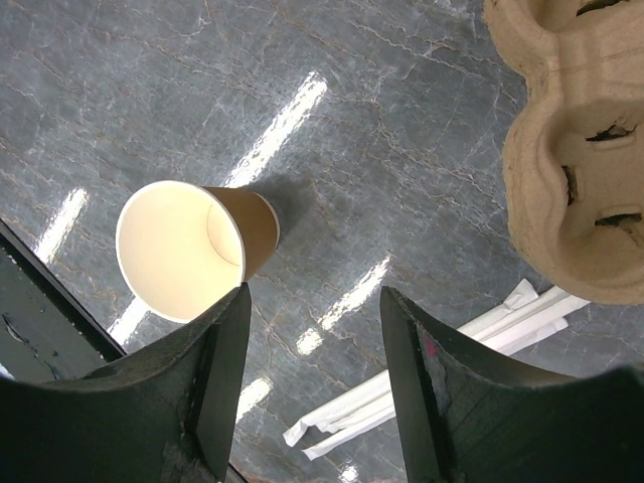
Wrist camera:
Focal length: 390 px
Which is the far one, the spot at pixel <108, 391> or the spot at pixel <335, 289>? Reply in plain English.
Of the spot at pixel <108, 391> and the spot at pixel <335, 289>, the more distant from the viewpoint is the spot at pixel <335, 289>.

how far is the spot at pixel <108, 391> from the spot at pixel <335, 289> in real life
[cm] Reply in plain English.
The segment joining the spot at pixel <335, 289> and the spot at pixel <108, 391> has a length of 26.1 centimetres.

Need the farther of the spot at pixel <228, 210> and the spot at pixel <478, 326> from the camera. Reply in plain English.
Checking the spot at pixel <228, 210> against the spot at pixel <478, 326>, the farther from the camera turns out to be the spot at pixel <478, 326>.

